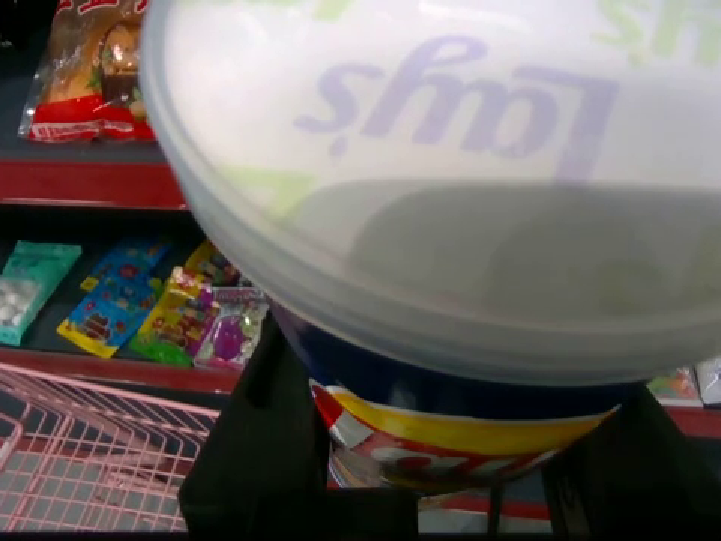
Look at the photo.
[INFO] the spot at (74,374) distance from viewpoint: 0.802 m
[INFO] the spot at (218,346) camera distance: 0.764 m
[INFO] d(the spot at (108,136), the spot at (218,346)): 0.392 m
